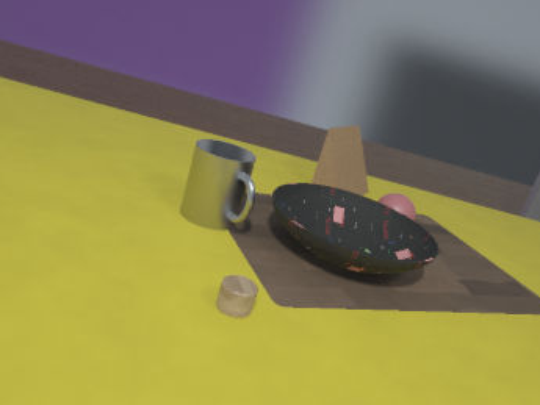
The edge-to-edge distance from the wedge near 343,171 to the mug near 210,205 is 25.1 centimetres.
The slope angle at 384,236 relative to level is 34°.
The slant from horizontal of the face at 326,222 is 30°.
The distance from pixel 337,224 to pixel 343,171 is 19.8 centimetres.
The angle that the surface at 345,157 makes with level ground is 61°.
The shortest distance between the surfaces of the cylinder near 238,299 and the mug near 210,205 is 13.3 centimetres.
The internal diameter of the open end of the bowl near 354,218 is 22.4 centimetres.
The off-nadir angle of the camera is 70°.
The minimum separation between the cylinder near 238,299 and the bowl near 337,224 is 11.2 centimetres.
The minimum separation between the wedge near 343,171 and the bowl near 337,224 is 12.0 centimetres.
